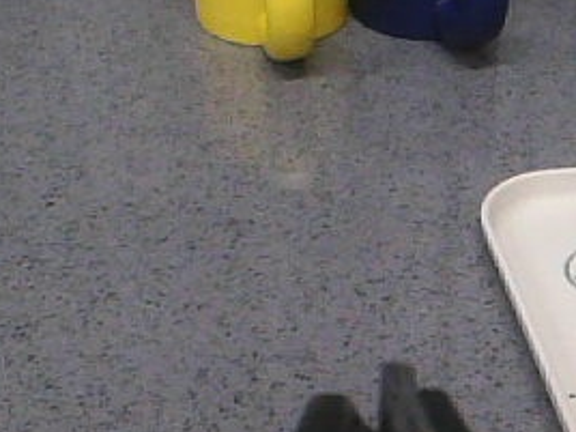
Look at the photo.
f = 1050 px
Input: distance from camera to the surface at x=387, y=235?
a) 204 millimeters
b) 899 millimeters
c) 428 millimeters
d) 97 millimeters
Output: c
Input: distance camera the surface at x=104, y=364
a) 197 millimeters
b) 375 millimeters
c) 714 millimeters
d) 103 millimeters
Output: b
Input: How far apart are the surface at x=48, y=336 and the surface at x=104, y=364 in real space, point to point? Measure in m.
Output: 0.027 meters
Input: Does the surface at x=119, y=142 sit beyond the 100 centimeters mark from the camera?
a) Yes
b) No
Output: b
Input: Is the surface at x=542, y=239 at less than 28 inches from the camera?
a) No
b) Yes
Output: b
